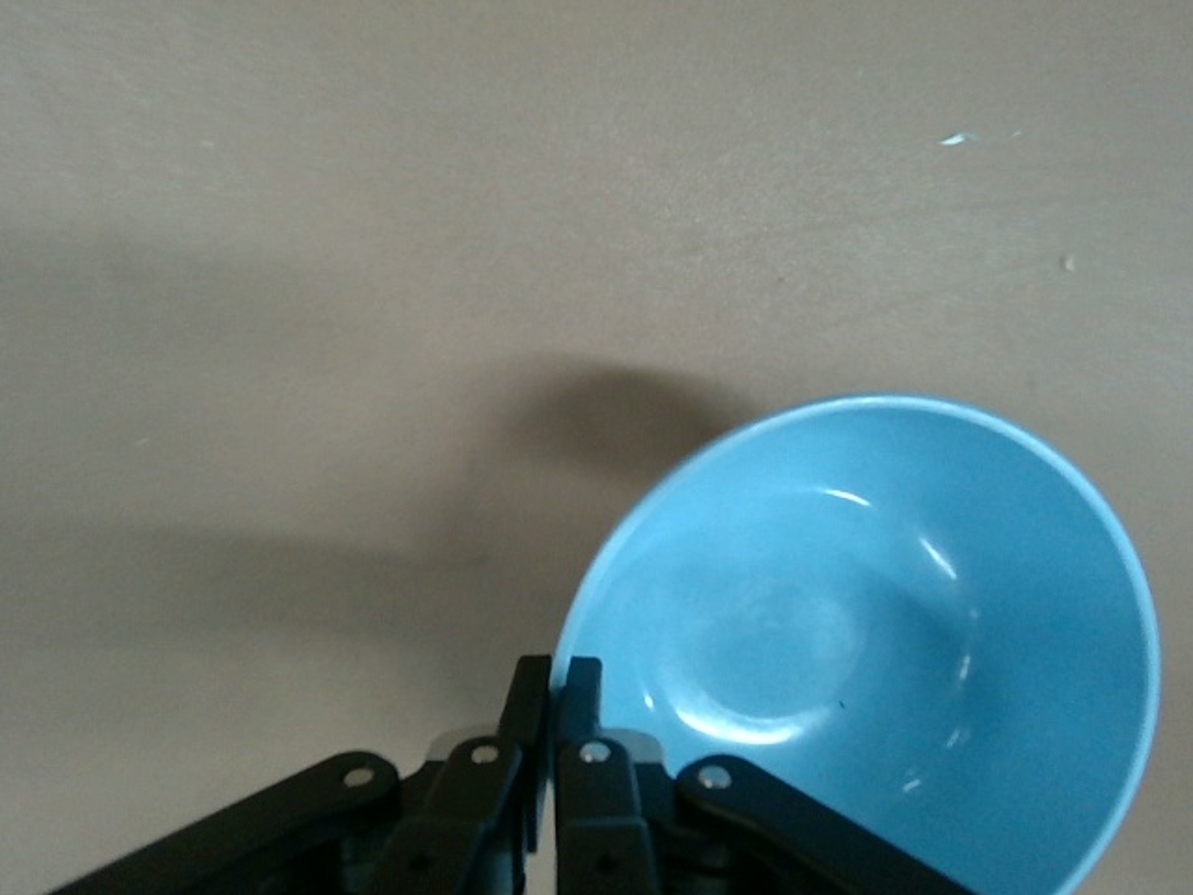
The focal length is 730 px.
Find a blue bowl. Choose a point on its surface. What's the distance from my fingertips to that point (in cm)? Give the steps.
Where the fingertips would meet: pixel (557, 728), depth: about 16.4 cm
Blue bowl: pixel (880, 601), depth: about 18.8 cm
Ahead = object depth - fingertip depth = 18.8 - 16.4 = 2.4 cm
Right of the fingertips: about 8.3 cm
Down from the fingertips: about -2.4 cm
Total distance = sqrt(ahead^2 + right^2 + down^2) = sqrt(2.4^2 + 8.3^2 + (-2.4)^2) = 9.0 cm
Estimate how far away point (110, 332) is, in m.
0.181
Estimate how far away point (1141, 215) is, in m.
0.227
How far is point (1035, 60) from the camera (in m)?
0.207
